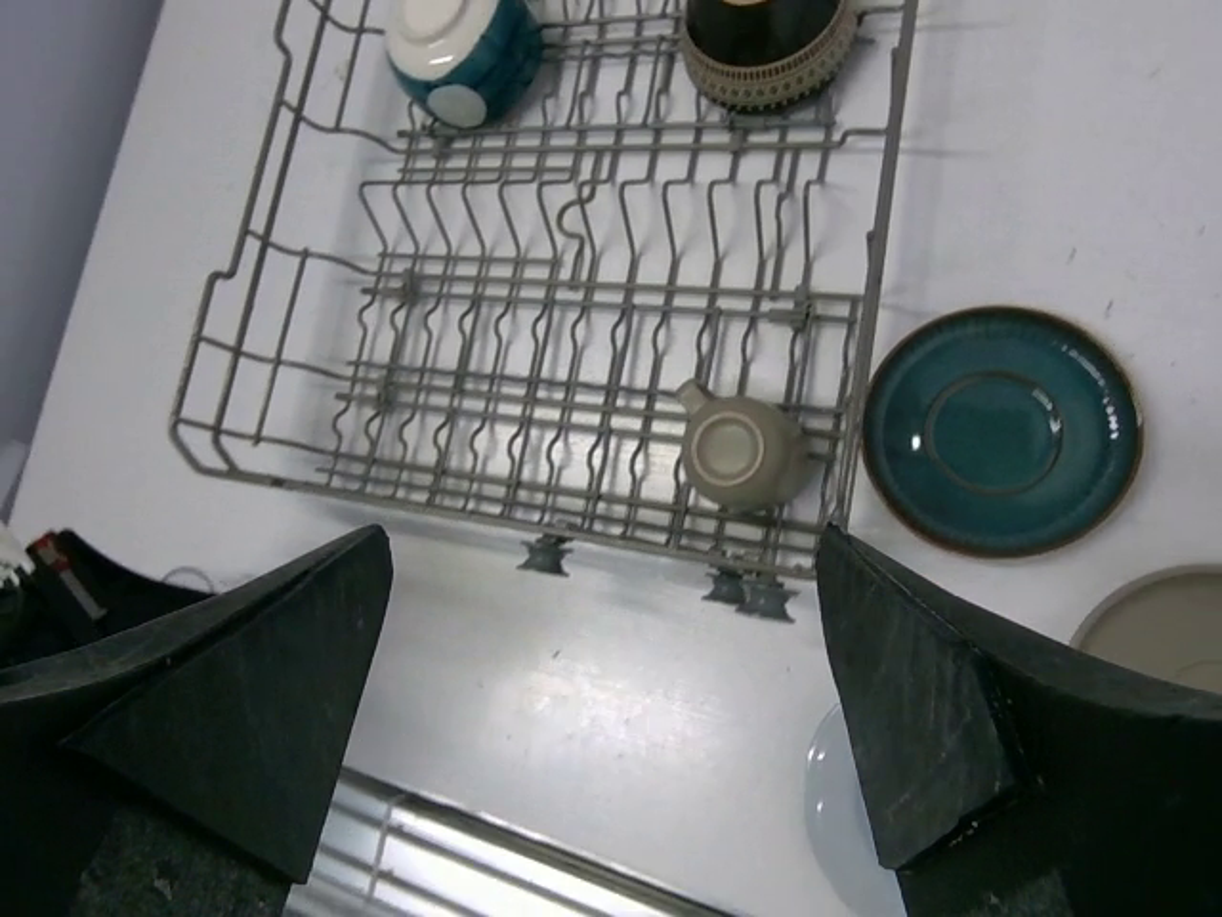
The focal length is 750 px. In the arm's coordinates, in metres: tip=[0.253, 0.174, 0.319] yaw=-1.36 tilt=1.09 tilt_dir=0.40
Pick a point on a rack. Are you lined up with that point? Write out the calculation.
Rack: at (575, 344)
Going straight down, the gripper lands at: (777, 575)
Gap right in the image ≈ -0.143 m
Gap up in the image ≈ 0.155 m
Image right, in the arm's axes = (cos(yaw), sin(yaw)) = (cos(-1.36), sin(-1.36)) = (0.209, -0.978)
Image up, in the arm's axes = (-sin(yaw), cos(yaw)) = (0.978, 0.209)
Move = gap right * image right + gap up * image up = -0.143 * (0.209, -0.978) + 0.155 * (0.978, 0.209) = (0.122, 0.172) m
New position = tip + move = (0.253, 0.174) + (0.122, 0.172) = (0.375, 0.346) m
Length of the move = sqrt(0.122^2 + 0.172^2) = 0.211 m
Lined up (within 0.02 m)? 0.211 >= 0.02, so no
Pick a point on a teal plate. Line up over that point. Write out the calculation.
Teal plate: at (997, 430)
Going straight down, the gripper lands at: (777, 575)
Gap right in the image ≈ 0.111 m
Gap up in the image ≈ 0.080 m
Image right, in the arm's axes = (cos(yaw), sin(yaw)) = (cos(-1.36), sin(-1.36)) = (0.209, -0.978)
Image up, in the arm's axes = (-sin(yaw), cos(yaw)) = (0.978, 0.209)
Move = gap right * image right + gap up * image up = 0.111 * (0.209, -0.978) + 0.080 * (0.978, 0.209) = (0.101, -0.092) m
New position = tip + move = (0.253, 0.174) + (0.101, -0.092) = (0.354, 0.082) m
Length of the move = sqrt(0.101^2 + (-0.092)^2) = 0.137 m
Lined up before moving (within 0.02 m)? 0.137 >= 0.02, so no
